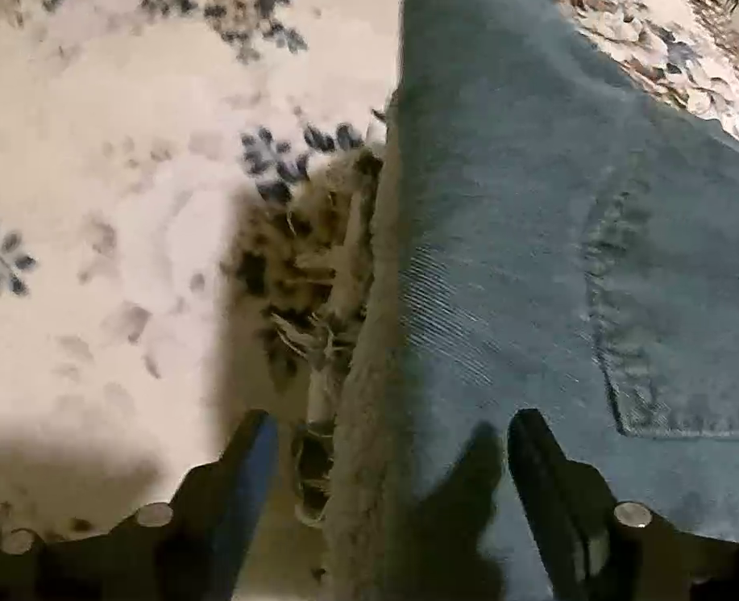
Relative to the camera, pixel column 515, row 423 sits at a depth of 10.1 cm.
The straight-line distance between pixel column 608, row 252 and pixel column 515, row 423 is 6.1 cm.
Pixel column 570, row 536 lies at roughly 7.1 cm from the camera.
Of pixel column 337, row 68 and pixel column 122, row 505, the lower depth value goes to pixel column 122, row 505.
The camera is separated from pixel column 608, row 252 by 12.9 cm.
